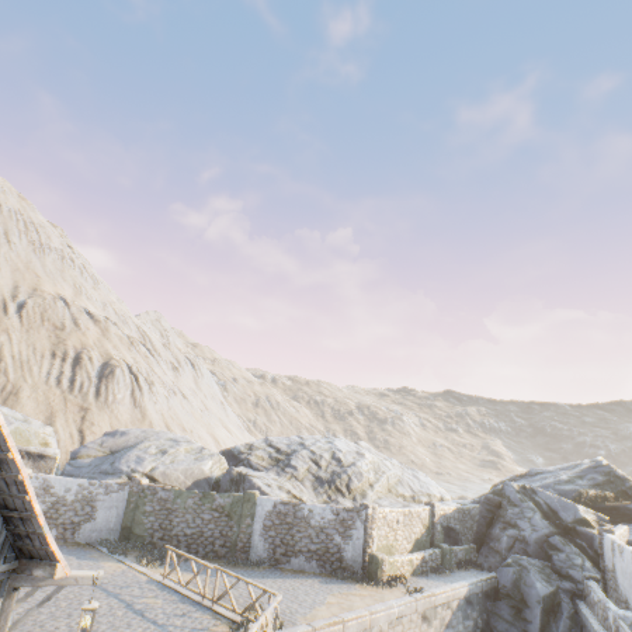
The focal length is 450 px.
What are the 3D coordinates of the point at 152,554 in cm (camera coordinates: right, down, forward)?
(-762, 1113, 2195)

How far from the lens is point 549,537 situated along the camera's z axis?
24.1 metres

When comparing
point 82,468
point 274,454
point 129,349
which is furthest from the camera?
point 129,349

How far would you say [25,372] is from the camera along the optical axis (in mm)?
48837

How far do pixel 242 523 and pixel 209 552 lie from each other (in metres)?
2.12

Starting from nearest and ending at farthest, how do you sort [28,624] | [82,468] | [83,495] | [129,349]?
[28,624] → [83,495] → [82,468] → [129,349]

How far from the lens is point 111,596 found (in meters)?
16.6

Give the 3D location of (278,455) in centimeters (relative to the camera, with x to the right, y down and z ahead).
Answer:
(-265, 1020, 3363)

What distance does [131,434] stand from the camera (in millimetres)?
32327

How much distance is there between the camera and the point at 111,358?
58.1 meters

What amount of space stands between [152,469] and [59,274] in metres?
61.9

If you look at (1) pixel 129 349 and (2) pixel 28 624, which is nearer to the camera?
(2) pixel 28 624

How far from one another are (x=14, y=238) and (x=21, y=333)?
2699cm

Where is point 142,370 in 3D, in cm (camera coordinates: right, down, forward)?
(-2309, 713, 6157)

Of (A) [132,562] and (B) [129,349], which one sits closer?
(A) [132,562]

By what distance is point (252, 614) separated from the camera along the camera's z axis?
15.9 m

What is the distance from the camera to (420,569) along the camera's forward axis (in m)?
23.5

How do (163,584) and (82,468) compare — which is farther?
(82,468)

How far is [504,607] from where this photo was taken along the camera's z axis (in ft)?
73.2

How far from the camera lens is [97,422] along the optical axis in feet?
156

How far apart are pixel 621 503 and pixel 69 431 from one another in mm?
45947

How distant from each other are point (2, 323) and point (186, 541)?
44.0 metres

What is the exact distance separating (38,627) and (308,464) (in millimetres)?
19891
